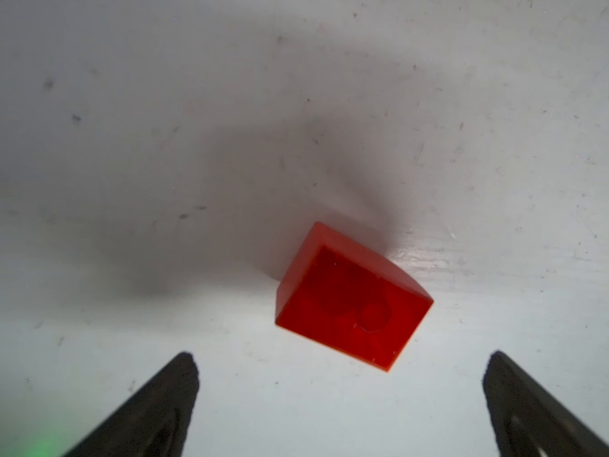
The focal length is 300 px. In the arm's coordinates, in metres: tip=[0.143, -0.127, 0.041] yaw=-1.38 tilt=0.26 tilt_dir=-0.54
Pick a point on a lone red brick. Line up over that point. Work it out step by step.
Lone red brick: at (353, 298)
Where the gripper would land: (329, 337)
Offset right in the image ≈ 0.009 m
Offset up in the image ≈ 0.014 m
Image right, in the arm's axes = (cos(yaw), sin(yaw)) = (cos(-1.38), sin(-1.38)) = (0.190, -0.982)
Image up, in the arm's axes = (-sin(yaw), cos(yaw)) = (0.982, 0.190)
Move = offset right × image right + offset up × image up = 0.009 × (0.190, -0.982) + 0.014 × (0.982, 0.190) = (0.015, -0.006) m
Target = tip + move = (0.143, -0.127) + (0.015, -0.006) = (0.158, -0.133) m
Length of the move = √(0.015² + (-0.006)²) = 0.016 m
Already lined up (within 0.02 m)? 0.016 < 0.02, so yes
